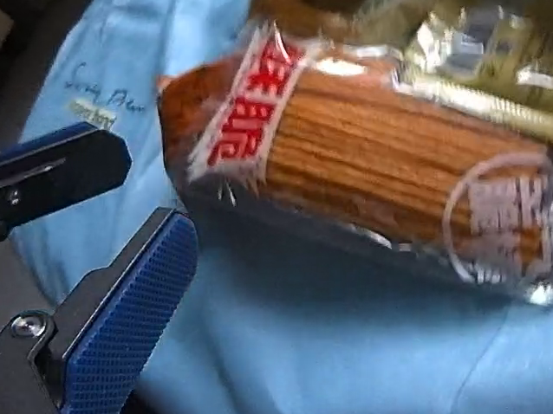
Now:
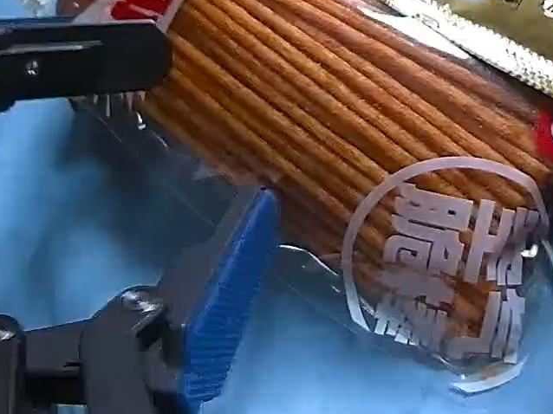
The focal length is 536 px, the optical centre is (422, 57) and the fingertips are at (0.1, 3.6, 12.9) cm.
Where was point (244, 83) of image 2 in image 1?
[342, 152]
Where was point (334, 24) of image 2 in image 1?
[388, 104]
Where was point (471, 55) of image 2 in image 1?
[476, 114]
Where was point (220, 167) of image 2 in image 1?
[336, 211]
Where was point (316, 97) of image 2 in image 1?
[393, 147]
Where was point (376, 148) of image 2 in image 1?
[444, 165]
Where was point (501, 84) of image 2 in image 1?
[499, 128]
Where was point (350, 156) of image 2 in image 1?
[429, 174]
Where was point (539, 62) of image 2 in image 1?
[518, 111]
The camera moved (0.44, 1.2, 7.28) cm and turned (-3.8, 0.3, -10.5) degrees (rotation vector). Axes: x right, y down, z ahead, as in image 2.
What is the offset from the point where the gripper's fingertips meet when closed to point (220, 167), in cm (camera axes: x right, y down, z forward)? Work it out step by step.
Match in image 1: (336, 211)
Lens distortion: too large to triangulate
Depth ≈ 12.3 cm
Right of the camera ≈ -4.9 cm
Down from the camera ≈ 2.7 cm
Offset = (right, down, depth) - fingertips = (-4.9, 2.7, 12.3) - (0.1, 3.6, 12.9) = (-5.0, -0.9, -0.6) cm
Between the fingers? no
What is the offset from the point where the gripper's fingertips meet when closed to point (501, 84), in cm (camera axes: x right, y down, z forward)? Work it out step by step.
Match in image 1: (499, 128)
Lens distortion: too large to triangulate
Depth ≈ 11.7 cm
Right of the camera = (x - centre x) * depth / focal length = (501 - 422) * 11.7 / 536 = 1.7 cm
Down from the camera = (y - centre y) * depth / focal length = (84 - 57) * 11.7 / 536 = 0.6 cm
Offset = (right, down, depth) - fingertips = (1.7, 0.6, 11.7) - (0.1, 3.6, 12.9) = (1.6, -3.0, -1.2) cm
Between the fingers? no
